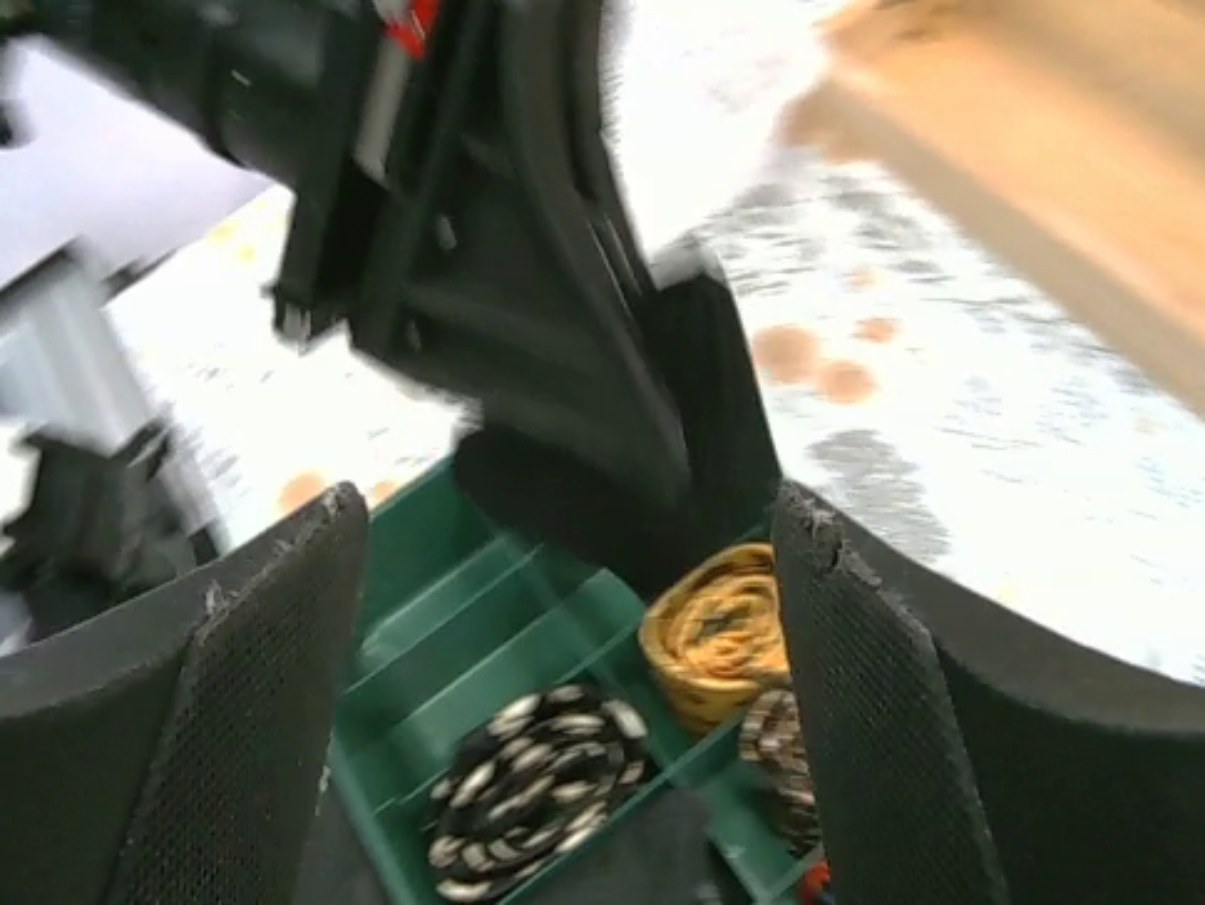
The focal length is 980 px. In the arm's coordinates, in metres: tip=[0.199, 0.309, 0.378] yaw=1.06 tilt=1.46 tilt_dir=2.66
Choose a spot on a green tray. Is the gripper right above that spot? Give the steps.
Green tray: pixel (478, 617)
Where the gripper would land: (764, 840)
Gap right in the picture ≈ -0.128 m
Gap up in the picture ≈ 0.101 m
Picture right, in the arm's axes = (cos(yaw), sin(yaw)) = (cos(1.06), sin(1.06)) = (0.489, 0.872)
Picture up, in the arm's axes = (-sin(yaw), cos(yaw)) = (-0.872, 0.489)
Move = gap right * picture right + gap up * picture up = -0.128 * (0.489, 0.872) + 0.101 * (-0.872, 0.489) = (-0.151, -0.062) m
New position = tip + move = (0.199, 0.309) + (-0.151, -0.062) = (0.048, 0.247) m
Length of the move = sqrt((-0.151)^2 + (-0.062)^2) = 0.163 m
Lined up (within 0.02 m)? 0.163 >= 0.02, so no
